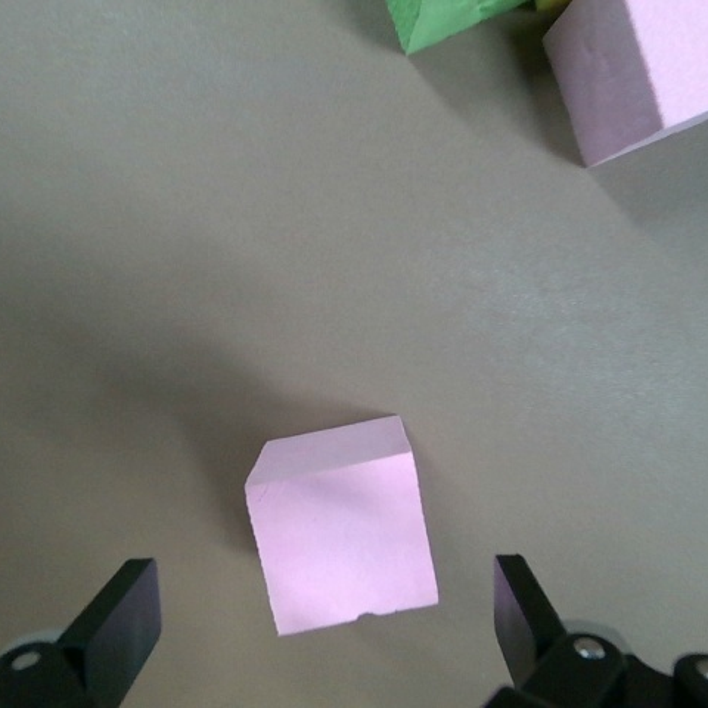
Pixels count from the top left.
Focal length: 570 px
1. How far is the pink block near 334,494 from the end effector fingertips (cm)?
3.9
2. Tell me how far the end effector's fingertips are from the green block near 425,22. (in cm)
19.5
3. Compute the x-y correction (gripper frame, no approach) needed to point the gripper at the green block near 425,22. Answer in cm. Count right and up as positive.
3.4, 17.9
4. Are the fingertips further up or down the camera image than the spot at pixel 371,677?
up
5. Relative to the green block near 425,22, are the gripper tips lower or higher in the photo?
lower
